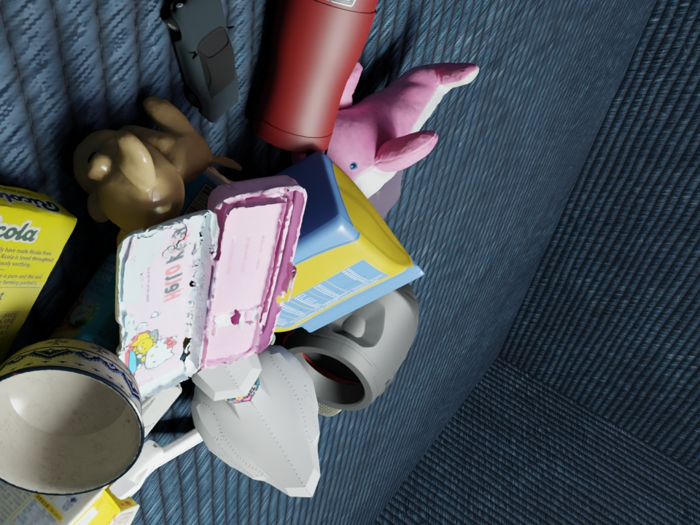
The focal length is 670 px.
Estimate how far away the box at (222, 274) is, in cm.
52.7
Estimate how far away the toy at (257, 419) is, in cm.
74.3
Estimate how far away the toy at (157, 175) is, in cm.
48.5
